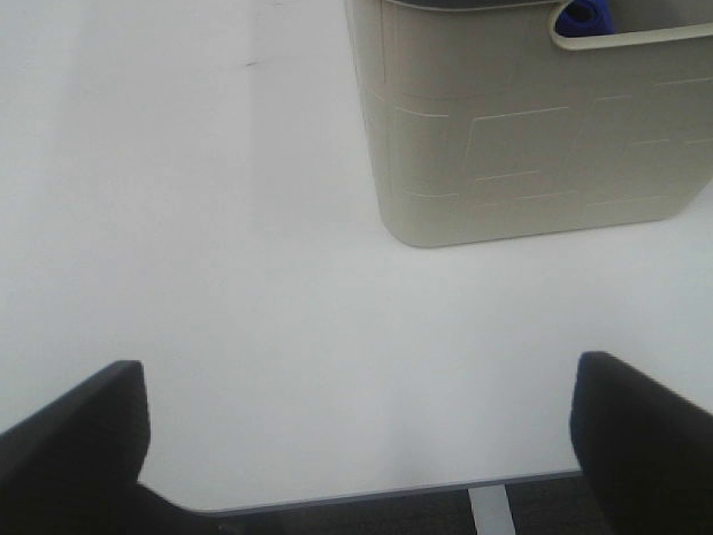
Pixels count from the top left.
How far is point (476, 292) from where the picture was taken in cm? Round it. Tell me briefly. Roughly 38 cm.
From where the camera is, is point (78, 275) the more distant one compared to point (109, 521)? Yes.
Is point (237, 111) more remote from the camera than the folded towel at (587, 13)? Yes.
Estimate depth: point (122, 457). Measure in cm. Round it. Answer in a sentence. I'd say 11 cm.
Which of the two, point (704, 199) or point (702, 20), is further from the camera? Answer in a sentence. Point (704, 199) is further away.
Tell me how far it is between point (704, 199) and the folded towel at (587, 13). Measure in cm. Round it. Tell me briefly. About 16 cm apart.
